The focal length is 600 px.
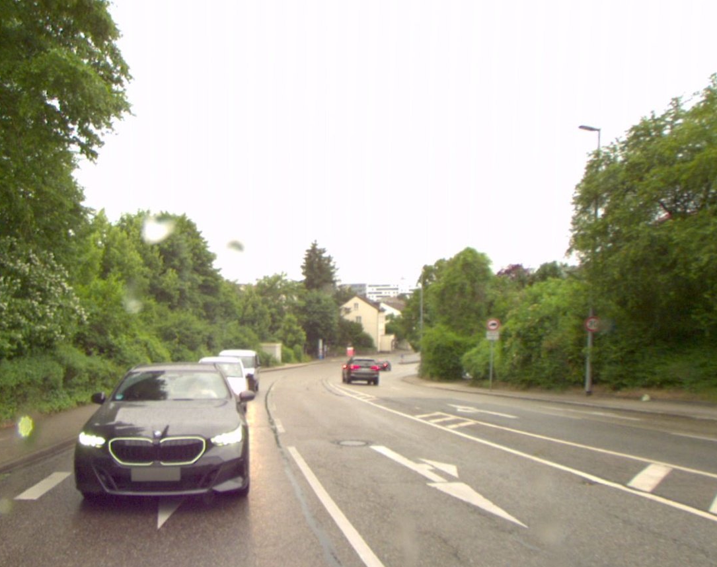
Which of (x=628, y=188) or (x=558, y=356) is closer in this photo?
(x=628, y=188)

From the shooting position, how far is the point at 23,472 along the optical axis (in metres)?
7.67

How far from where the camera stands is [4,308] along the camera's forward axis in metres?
11.3

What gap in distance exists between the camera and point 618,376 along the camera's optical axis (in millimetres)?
24648

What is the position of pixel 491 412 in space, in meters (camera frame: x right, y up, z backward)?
(3.69, -3.92, -18.91)

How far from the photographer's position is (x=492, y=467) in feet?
30.9

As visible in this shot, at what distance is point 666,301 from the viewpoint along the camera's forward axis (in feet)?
69.3

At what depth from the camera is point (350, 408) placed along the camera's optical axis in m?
19.1

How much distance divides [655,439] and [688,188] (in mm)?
10029

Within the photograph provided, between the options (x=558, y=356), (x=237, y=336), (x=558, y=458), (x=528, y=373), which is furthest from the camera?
(x=237, y=336)

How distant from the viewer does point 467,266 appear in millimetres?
51690

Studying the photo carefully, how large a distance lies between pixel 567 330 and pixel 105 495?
81.3ft

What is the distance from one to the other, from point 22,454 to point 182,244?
4352 centimetres

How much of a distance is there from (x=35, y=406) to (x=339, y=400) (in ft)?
39.5

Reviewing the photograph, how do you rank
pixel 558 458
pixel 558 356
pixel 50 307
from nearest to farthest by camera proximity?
pixel 558 458 → pixel 50 307 → pixel 558 356

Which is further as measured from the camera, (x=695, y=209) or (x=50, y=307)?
(x=695, y=209)

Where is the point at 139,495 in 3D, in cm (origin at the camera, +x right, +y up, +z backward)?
(-210, -203, -527)

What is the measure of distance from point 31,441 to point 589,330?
21.5m

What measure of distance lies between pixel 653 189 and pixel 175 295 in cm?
3295

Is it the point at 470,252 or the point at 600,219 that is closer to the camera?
the point at 600,219

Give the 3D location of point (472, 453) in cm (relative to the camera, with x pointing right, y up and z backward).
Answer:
(179, -292, -1064)

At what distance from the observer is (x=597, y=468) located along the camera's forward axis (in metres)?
9.55

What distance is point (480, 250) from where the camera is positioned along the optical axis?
5243 cm
